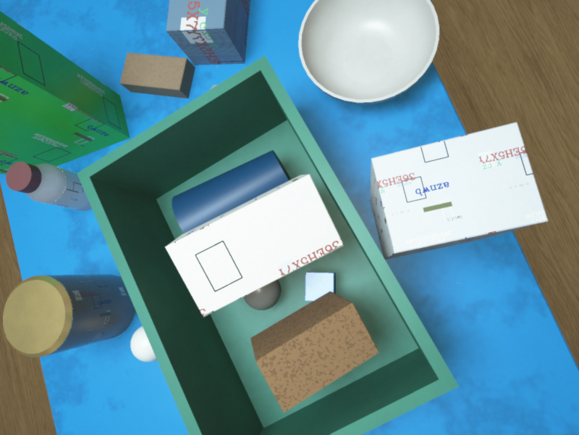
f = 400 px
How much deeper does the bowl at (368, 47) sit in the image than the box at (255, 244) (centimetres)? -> 12.7
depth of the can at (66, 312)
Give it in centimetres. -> 36.0
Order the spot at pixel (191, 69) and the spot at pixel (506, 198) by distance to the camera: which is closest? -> spot at pixel (506, 198)
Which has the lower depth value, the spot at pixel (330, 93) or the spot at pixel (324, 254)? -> spot at pixel (324, 254)
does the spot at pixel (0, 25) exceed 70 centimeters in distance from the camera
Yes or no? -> no
